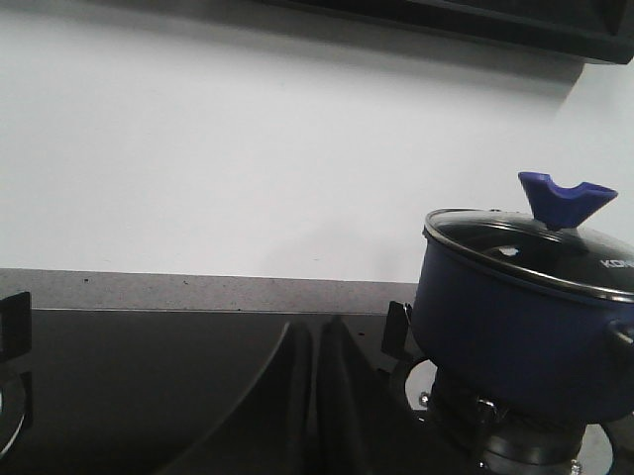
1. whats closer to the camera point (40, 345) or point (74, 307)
point (40, 345)
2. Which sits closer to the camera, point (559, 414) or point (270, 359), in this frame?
point (270, 359)
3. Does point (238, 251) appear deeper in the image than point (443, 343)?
yes
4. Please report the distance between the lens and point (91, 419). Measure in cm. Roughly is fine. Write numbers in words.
thirty-three centimetres
